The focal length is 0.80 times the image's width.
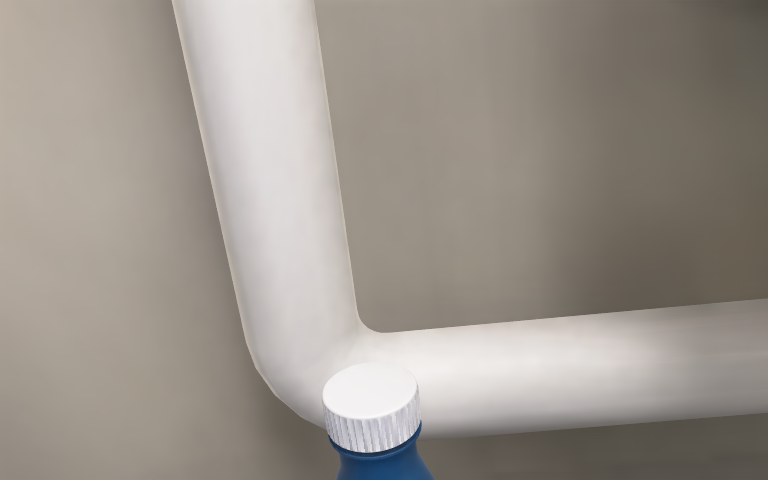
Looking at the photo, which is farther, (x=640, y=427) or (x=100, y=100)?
(x=640, y=427)

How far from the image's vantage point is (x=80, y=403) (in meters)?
0.521

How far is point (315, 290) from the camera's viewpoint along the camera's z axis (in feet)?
1.104

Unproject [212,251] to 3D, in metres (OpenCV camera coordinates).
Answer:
(-0.130, 0.009, 0.469)

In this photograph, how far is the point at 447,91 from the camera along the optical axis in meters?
0.424

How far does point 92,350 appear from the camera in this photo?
502 mm

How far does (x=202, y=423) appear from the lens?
1.728 ft

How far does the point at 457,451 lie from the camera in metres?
0.534

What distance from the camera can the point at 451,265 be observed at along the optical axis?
47.1cm

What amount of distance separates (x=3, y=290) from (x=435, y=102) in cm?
36.3

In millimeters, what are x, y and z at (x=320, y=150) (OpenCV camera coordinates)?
(-33, -47, 322)

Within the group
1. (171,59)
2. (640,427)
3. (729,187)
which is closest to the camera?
(171,59)

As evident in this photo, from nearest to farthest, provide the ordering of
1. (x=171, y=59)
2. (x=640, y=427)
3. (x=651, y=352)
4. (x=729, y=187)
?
(x=651, y=352)
(x=171, y=59)
(x=729, y=187)
(x=640, y=427)

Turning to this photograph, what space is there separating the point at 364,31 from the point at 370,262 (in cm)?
16.7

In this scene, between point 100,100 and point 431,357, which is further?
point 100,100

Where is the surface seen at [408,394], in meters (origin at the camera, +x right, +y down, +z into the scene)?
(0.009, 0.058, 0.232)

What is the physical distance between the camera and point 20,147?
0.442 meters

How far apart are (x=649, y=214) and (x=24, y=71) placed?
0.452 metres

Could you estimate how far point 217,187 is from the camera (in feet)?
1.077

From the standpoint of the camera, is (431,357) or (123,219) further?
(123,219)

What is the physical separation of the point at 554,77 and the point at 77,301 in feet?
1.298

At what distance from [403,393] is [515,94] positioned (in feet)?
0.858

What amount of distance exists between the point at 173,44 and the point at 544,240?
29.6cm
